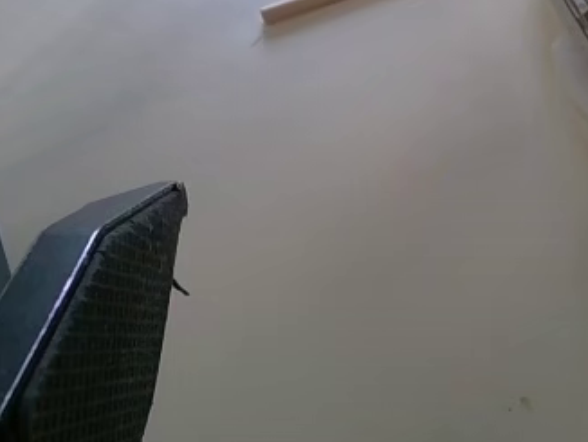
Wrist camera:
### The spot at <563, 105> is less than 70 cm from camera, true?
yep

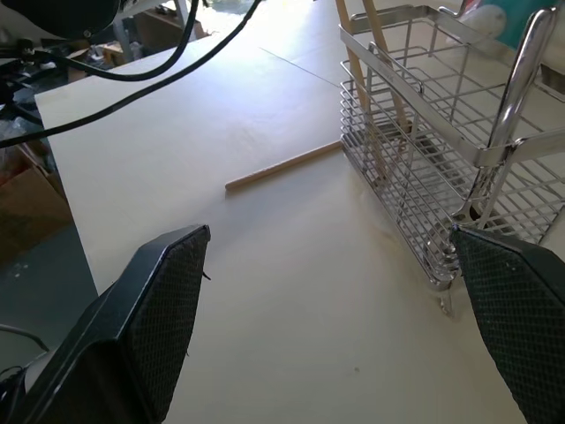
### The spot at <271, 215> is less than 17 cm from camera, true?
nope

